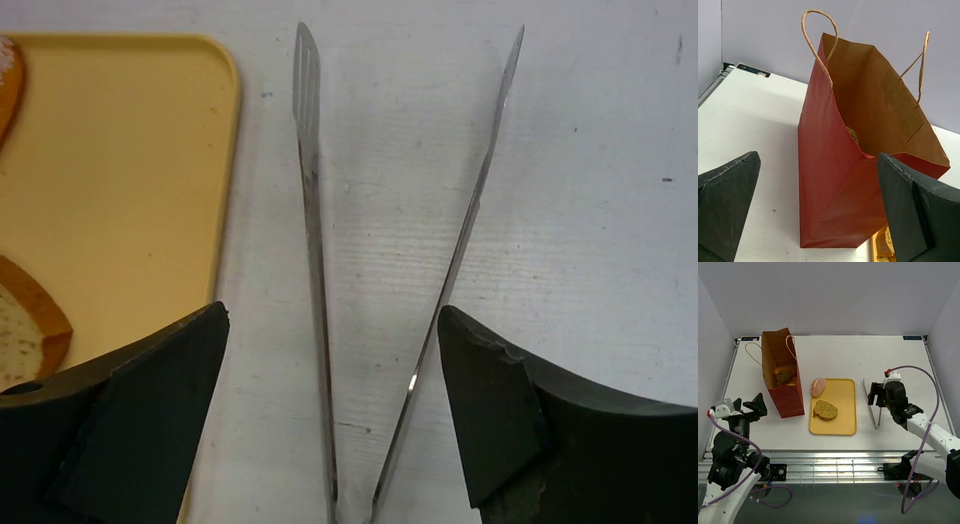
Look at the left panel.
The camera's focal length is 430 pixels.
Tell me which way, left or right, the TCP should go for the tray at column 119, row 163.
Left.

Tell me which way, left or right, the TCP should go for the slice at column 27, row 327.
Left.

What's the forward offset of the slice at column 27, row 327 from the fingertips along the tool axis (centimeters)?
~4 cm.

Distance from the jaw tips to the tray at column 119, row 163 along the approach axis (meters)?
~0.14 m.

